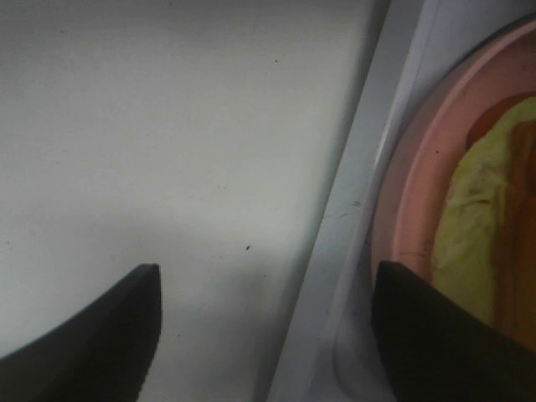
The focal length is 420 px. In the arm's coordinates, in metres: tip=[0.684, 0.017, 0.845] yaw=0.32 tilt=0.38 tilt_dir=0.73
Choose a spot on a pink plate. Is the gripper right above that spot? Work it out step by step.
Pink plate: pixel (499, 71)
Spot straight below the gripper: (196, 208)
Offset right in the picture ≈ 0.141 m
Offset up in the picture ≈ 0.069 m
Picture right, in the arm's axes = (cos(yaw), sin(yaw)) = (cos(0.32), sin(0.32)) = (0.949, 0.315)
Picture up, in the arm's axes = (-sin(yaw), cos(yaw)) = (-0.315, 0.949)
Move = offset right × picture right + offset up × picture up = 0.141 × (0.949, 0.315) + 0.069 × (-0.315, 0.949) = (0.112, 0.110) m
New position = tip + move = (0.684, 0.017) + (0.112, 0.110) = (0.796, 0.127) m
Length of the move = √(0.112² + 0.110²) = 0.157 m
Lined up (within 0.02 m)? 0.157 ≥ 0.02, so no
